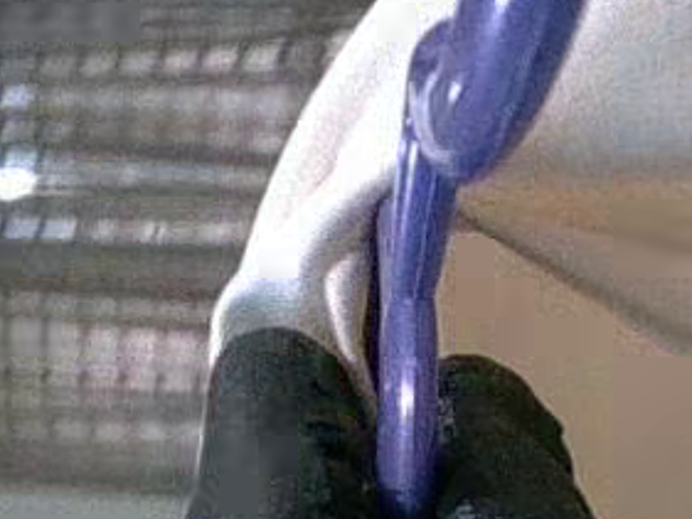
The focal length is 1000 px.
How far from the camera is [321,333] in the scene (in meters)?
0.087

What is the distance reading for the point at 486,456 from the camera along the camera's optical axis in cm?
7.3

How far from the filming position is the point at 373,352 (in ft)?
0.280

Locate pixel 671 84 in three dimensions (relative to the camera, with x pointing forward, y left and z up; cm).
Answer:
(8.9, -2.8, 1.5)

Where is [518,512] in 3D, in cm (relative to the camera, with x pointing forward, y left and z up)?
(6.7, -1.2, -1.7)

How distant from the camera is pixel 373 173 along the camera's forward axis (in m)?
0.087

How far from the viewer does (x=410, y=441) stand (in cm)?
7.4

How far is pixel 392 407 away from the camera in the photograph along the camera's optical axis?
76 millimetres

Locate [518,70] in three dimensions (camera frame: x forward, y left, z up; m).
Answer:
(0.060, -0.010, 0.011)

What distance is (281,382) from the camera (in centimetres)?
7.7

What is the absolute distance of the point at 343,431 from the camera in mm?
73

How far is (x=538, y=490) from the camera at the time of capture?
0.226ft
